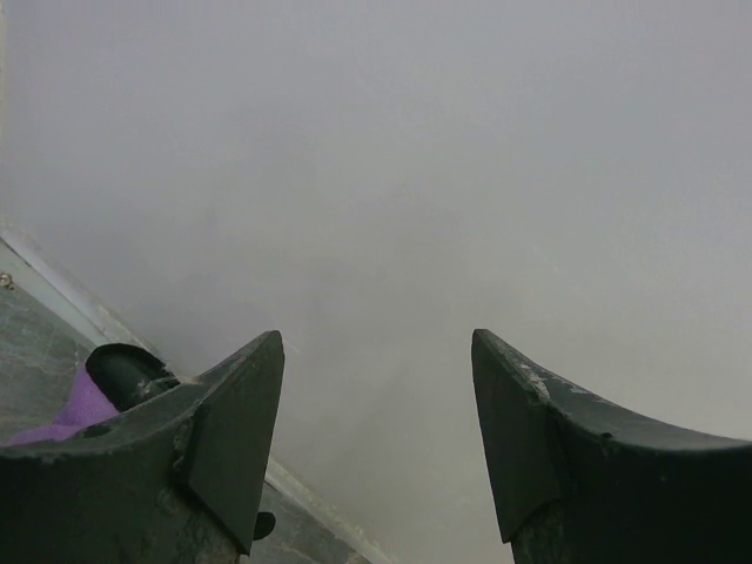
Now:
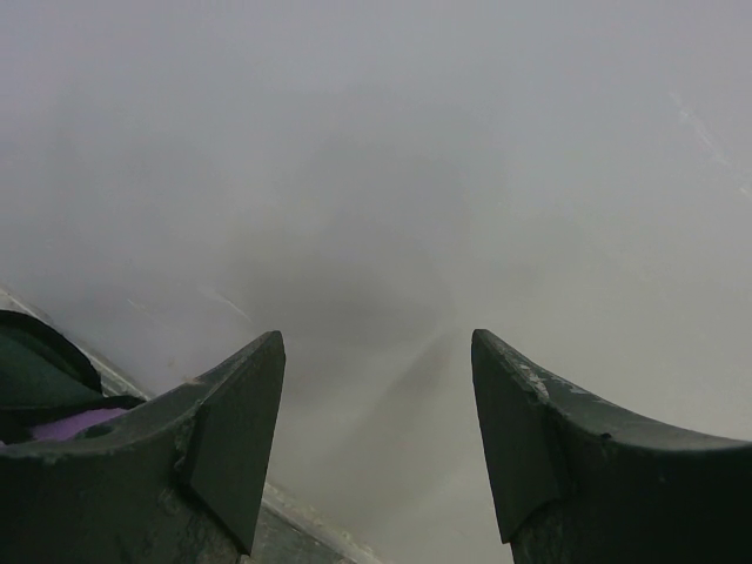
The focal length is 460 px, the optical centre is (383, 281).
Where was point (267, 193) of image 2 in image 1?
[318, 276]
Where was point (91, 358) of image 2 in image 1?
[181, 382]
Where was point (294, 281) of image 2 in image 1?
[331, 329]
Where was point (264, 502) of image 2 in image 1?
[294, 501]
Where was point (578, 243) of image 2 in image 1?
[493, 310]
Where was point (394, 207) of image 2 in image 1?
[391, 287]
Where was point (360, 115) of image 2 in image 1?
[372, 238]
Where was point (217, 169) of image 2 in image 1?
[289, 261]
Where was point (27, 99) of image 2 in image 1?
[180, 217]
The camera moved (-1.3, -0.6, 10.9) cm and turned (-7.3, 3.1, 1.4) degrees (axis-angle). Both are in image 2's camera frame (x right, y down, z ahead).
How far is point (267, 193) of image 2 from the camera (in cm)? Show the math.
In image 1: (318, 276)
Lens distortion: small
Corrected for the turn = (318, 276) rotated by (7.3, -3.1, -1.4) degrees = (291, 219)
Disparity in y = 219 - 193 = 26 px
Pixels from centre = 219 - 281 = -62 px
Depth = (focal length · move down - pixels from centre · move ahead) / disparity = (460 · (-0.6) - (-62) · 10.9) / 26 = (-276 - (-675.8)) / 26 = 399.8 / 26 = 15.4 cm
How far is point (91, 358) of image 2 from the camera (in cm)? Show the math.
In image 1: (181, 382)
Lens distortion: small
Corrected for the turn = (181, 382) rotated by (7.3, -3.1, -1.4) degrees = (157, 329)
Disparity in x = 157 - 91 = 66 px
Pixels from centre = 157 - 383 = -226 px
Depth = (focal length · move right - pixels from centre · move ahead) / disparity = (460 · (-1.3) - (-226) · 10.9) / 66 = (-598 - (-2463.4)) / 66 = 1865.4 / 66 = 28.3 cm
